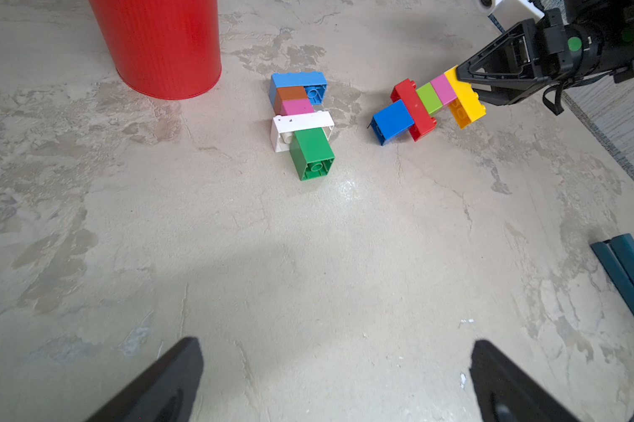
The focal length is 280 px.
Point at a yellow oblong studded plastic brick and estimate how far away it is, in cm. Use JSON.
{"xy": [468, 109], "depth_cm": 33.7}
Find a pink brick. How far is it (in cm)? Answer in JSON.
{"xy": [292, 106], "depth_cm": 30.0}
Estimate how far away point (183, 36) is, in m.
0.256
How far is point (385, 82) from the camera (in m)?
0.419
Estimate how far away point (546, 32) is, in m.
0.291
